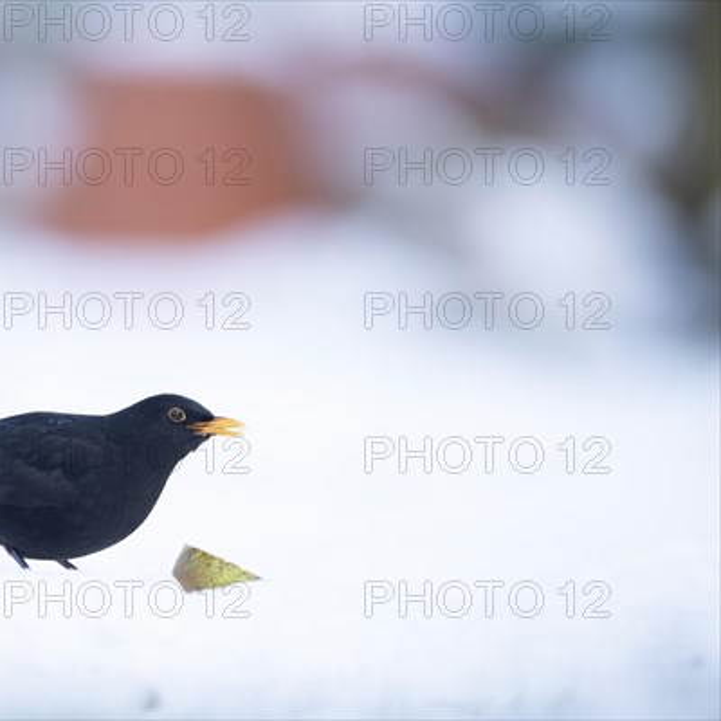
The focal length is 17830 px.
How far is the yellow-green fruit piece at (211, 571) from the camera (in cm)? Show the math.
Opposite edges: (182, 548), (259, 580)
Actual size ≈ 4.6 cm
Size in pixels = √((259 − 182)² + (580 − 548)²) = 83 px
Depth = focal length × actual size ÷ size in pixels = 17830 × 4.6 ÷ 83 = 988.2 cm
